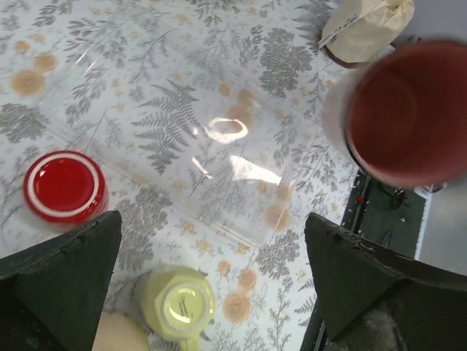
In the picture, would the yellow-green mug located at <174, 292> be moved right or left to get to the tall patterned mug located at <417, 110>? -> Right
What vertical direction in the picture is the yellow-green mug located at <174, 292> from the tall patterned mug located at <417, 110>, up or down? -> Down
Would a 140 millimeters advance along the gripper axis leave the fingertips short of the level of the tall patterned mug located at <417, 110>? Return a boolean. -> False
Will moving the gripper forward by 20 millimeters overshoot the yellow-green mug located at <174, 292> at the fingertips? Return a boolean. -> False
